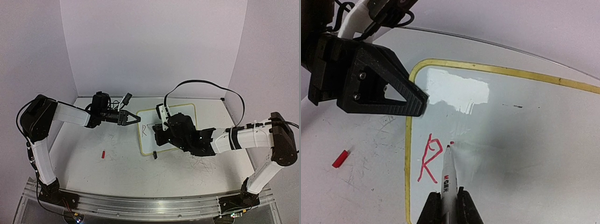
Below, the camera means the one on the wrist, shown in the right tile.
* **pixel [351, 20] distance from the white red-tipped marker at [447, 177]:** 6.3 inches.
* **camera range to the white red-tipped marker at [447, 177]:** 4.1 inches.
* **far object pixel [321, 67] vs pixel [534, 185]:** Pixel [534, 185].
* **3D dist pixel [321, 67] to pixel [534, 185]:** 8.5 inches.
